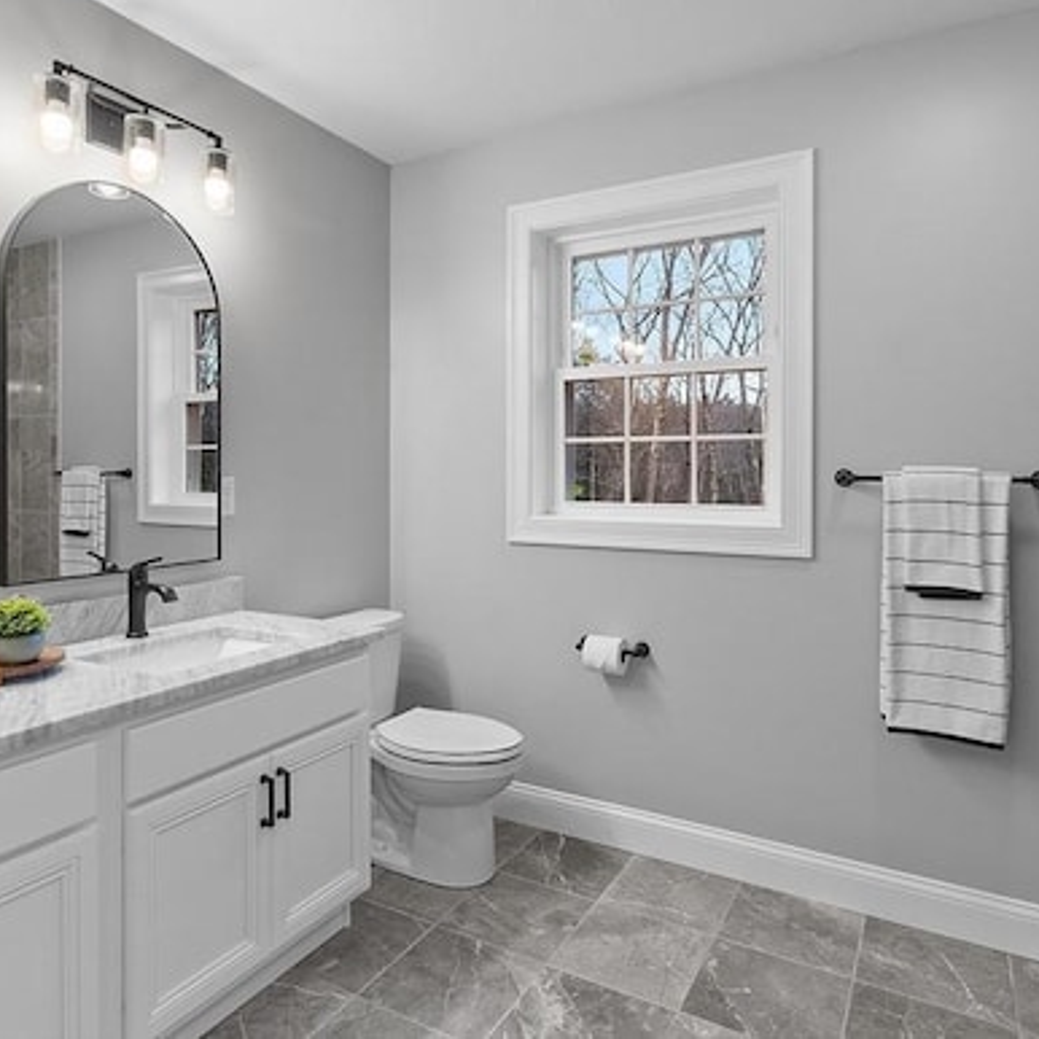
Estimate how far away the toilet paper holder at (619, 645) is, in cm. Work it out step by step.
Opposite edges: (576, 643), (650, 651)
Real size ≈ 25.6 cm
Size in pixels = √((650 − 576)² + (651 − 643)²) = 74 px
Focal length ≈ 790 px
Depth = focal length × real size / size in pixels = 790 × 25.6 / 74 = 273.3 cm
